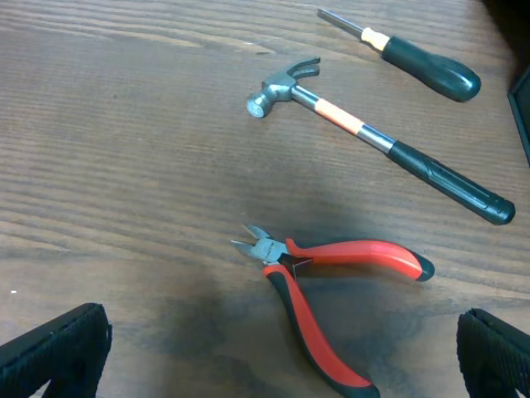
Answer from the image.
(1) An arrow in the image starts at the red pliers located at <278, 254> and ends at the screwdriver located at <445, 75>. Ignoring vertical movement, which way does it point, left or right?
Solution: Right
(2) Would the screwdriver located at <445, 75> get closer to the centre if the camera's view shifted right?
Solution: Yes
